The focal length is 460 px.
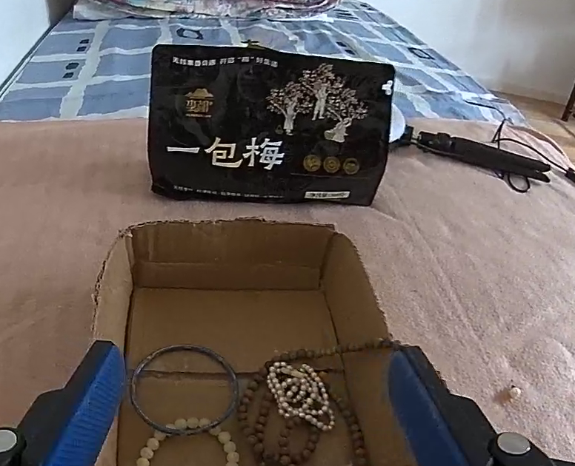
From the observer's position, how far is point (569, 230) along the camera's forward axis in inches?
20.72

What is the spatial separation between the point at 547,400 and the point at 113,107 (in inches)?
25.25

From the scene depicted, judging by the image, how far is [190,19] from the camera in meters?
1.03

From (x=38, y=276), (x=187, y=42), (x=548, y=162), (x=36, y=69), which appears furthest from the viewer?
(x=187, y=42)

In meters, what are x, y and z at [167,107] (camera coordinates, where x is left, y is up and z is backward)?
(0.110, 0.117, -0.404)

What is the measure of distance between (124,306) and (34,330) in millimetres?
76

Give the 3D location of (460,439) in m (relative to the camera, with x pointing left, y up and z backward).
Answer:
(-0.035, -0.040, -0.079)

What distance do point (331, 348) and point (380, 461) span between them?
9.1 cm

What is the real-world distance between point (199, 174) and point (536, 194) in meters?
0.46

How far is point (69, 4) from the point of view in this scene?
3.651ft

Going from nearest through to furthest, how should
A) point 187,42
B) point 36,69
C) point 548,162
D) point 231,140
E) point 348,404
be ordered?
point 348,404 → point 231,140 → point 548,162 → point 36,69 → point 187,42

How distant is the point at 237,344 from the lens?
0.32m

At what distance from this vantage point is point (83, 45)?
84.1 cm

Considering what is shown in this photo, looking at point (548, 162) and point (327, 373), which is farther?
point (548, 162)

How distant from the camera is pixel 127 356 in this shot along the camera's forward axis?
29.8 centimetres

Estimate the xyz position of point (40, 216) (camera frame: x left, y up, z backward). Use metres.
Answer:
(0.237, 0.016, -0.397)

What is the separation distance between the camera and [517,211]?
53.9 cm

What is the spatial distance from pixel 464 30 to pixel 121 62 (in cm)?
157.2

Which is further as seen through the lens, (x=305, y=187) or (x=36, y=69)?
(x=36, y=69)

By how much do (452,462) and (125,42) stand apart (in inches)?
37.89

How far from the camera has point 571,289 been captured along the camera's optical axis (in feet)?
1.42

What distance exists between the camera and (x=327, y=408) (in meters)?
0.28

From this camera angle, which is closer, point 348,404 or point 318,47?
point 348,404
